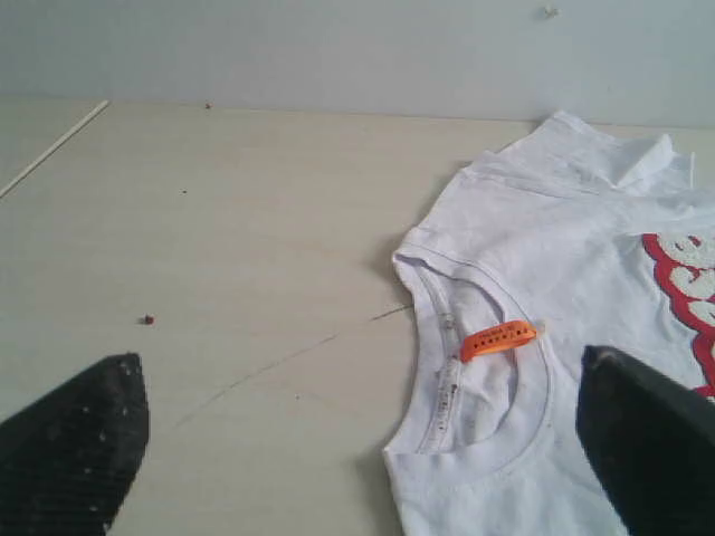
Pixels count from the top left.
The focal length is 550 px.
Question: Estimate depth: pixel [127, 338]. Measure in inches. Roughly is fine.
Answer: 14 in.

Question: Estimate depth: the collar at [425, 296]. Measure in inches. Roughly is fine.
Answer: 16 in.

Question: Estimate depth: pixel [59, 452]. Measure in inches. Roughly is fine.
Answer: 3 in.

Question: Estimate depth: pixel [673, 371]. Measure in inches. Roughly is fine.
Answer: 14 in.

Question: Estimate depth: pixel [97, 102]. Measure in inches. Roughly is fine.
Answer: 27 in.

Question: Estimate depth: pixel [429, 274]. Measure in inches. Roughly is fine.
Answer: 17 in.

